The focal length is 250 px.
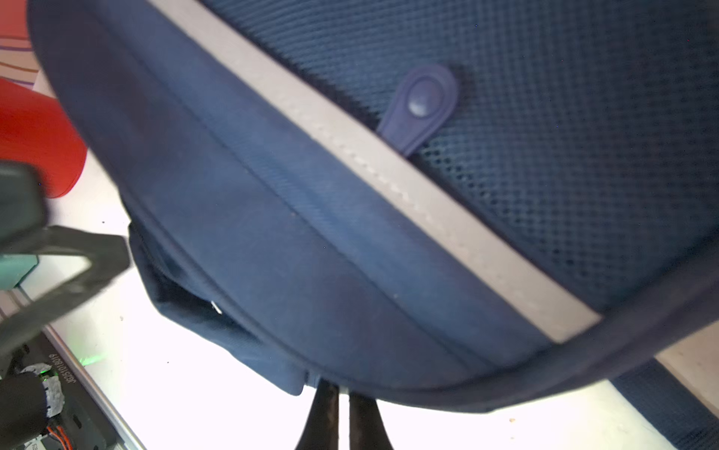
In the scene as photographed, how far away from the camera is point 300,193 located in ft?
0.200

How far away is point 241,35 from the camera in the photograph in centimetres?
6.0

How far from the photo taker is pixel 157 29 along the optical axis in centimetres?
6.5

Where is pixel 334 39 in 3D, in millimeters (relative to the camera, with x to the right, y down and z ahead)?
(-3, -40, 58)

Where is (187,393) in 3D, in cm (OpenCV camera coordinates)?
(-14.4, 13.9, 22.2)

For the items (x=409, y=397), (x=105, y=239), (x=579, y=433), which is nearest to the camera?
(x=409, y=397)

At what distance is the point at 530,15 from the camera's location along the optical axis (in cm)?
5.0

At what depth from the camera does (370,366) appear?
0.074m

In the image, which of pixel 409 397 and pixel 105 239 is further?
pixel 105 239

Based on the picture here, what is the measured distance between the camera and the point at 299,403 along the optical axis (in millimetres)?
190

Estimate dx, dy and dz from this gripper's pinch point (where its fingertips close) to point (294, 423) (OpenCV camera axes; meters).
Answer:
(-0.043, 0.090, 0.096)

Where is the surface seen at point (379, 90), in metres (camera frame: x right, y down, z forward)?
(0.007, -0.028, 0.056)

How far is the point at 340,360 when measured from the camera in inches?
2.96

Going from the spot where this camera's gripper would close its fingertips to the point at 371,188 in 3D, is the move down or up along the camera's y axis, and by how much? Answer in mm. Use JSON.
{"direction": "up", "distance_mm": 58}

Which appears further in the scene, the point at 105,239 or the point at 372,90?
the point at 105,239

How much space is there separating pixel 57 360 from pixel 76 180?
0.592 ft

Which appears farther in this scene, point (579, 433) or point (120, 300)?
point (120, 300)

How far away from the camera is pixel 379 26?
0.187ft

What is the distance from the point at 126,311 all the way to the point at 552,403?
35.5 centimetres

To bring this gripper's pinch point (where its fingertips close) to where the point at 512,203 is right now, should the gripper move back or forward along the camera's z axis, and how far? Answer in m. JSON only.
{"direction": "back", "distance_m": 0.042}

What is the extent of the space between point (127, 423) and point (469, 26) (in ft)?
1.224

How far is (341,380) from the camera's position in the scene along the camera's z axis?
75 mm

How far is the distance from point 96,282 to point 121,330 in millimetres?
204

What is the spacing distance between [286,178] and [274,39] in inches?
1.20

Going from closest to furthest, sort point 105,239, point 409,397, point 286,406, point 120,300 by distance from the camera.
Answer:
point 409,397 → point 105,239 → point 286,406 → point 120,300

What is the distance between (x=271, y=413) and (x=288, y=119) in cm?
21.7

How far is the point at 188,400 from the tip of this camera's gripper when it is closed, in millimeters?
212
